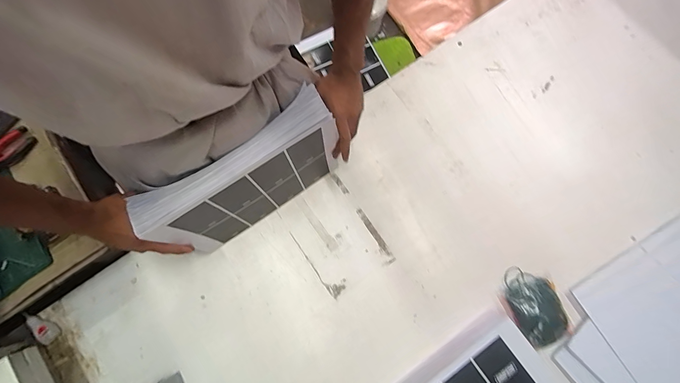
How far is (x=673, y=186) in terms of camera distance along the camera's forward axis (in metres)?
0.721

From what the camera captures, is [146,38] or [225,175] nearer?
[146,38]

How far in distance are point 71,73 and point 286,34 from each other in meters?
0.197

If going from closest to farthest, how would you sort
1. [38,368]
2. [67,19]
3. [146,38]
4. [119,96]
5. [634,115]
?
[67,19] < [146,38] < [119,96] < [38,368] < [634,115]

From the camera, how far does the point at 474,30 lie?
799 mm

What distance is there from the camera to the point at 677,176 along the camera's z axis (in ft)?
2.380

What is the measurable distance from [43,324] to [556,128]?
113.9 centimetres

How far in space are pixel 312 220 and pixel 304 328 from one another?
0.216 metres

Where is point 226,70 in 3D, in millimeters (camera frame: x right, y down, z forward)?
(-114, -121, 329)

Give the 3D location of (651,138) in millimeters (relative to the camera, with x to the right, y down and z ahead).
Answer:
(701, -119, 742)

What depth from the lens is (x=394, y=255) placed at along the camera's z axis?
68.8 cm

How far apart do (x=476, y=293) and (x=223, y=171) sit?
537 mm

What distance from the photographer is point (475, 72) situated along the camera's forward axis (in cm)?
77.6

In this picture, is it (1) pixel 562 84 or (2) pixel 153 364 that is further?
(1) pixel 562 84

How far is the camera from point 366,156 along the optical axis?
736 mm

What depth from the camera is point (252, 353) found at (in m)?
0.645

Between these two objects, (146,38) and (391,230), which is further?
(391,230)

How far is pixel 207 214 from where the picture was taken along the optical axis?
52.4 cm

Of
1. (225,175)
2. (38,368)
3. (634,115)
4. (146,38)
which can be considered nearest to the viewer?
(146,38)

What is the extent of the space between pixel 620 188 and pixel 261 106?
30.75 inches

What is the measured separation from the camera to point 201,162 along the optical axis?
458mm

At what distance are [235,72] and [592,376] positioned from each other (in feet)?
2.652

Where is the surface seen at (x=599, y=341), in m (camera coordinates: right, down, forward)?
(0.499, 0.287, 0.633)
